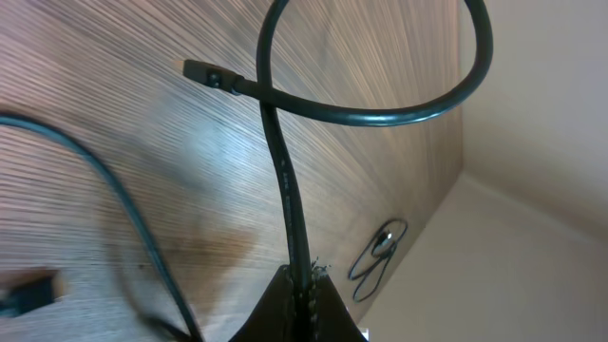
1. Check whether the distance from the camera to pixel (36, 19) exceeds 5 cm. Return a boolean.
true
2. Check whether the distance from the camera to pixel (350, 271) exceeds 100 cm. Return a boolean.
false
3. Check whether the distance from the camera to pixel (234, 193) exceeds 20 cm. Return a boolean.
true
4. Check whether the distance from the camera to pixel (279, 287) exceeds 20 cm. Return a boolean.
false
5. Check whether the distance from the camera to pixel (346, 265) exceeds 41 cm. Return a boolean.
true
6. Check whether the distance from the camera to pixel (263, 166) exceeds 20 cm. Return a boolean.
true
